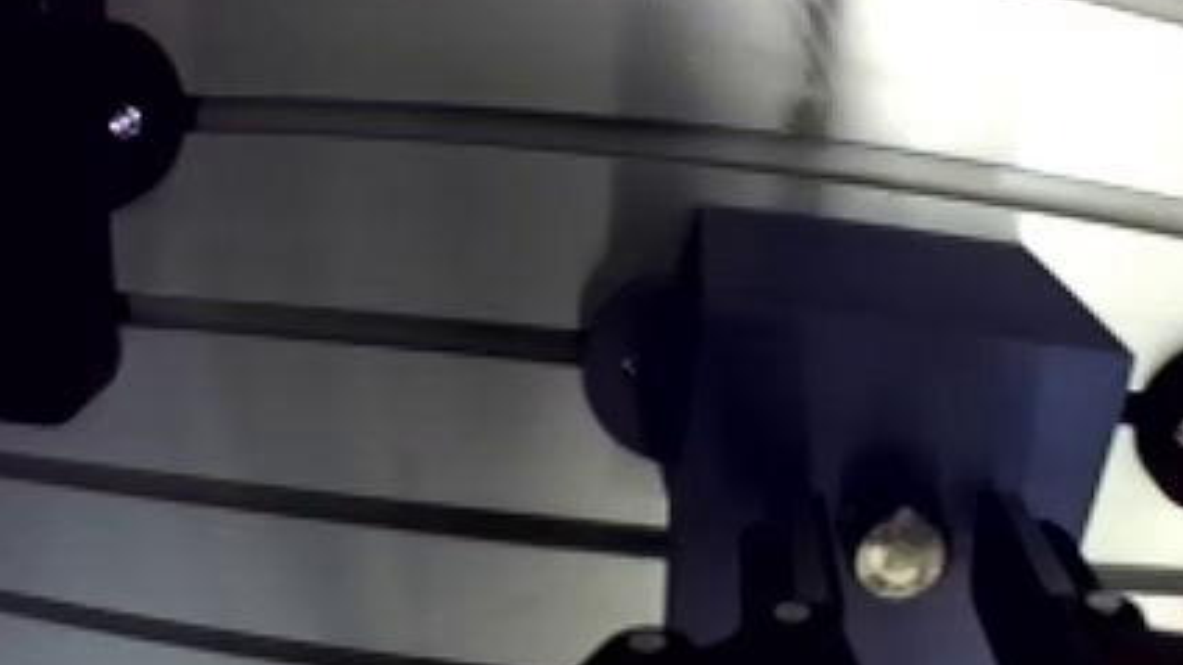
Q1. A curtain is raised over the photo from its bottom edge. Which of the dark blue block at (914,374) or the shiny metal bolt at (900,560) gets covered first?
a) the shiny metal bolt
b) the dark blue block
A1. a)

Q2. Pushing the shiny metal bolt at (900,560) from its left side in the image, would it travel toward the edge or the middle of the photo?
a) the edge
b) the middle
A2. a)

